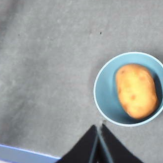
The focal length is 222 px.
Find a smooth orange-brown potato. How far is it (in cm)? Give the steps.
Location: (136, 91)
Endpoints: (130, 64), (142, 118)
Apparent size = sqrt((142 - 130)^2 + (118 - 64)^2) = 55 px
Physical size: about 8.8 cm
Distance = focal length * physical size / apparent size = 222 * 8.8 / 55 = 35.5 cm
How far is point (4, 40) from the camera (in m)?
0.557
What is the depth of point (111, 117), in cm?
34.9
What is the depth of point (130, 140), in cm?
37.7
